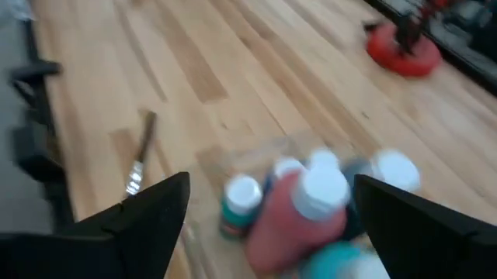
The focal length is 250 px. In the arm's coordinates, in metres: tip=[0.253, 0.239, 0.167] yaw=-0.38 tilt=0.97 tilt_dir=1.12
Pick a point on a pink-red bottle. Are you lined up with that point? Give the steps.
Pink-red bottle: pixel (299, 213)
Where the gripper would land if lowered straight down: (239, 259)
Gap right in the image ~ 0.024 m
Gap up in the image ~ 0.002 m
Image right, in the arm's axes = (cos(yaw), sin(yaw)) = (cos(-0.38), sin(-0.38)) = (0.929, -0.371)
Image up, in the arm's axes = (-sin(yaw), cos(yaw)) = (0.371, 0.929)
Move = gap right * image right + gap up * image up = 0.024 * (0.929, -0.371) + 0.002 * (0.371, 0.929) = (0.023, -0.007) m
Goal = tip + move = (0.253, 0.239) + (0.023, -0.007) = (0.276, 0.232) m
Length of the move = sqrt(0.023**2 + (-0.007)**2) = 0.024 m
Lined up (within 0.02 m)? 0.024 >= 0.02, so no
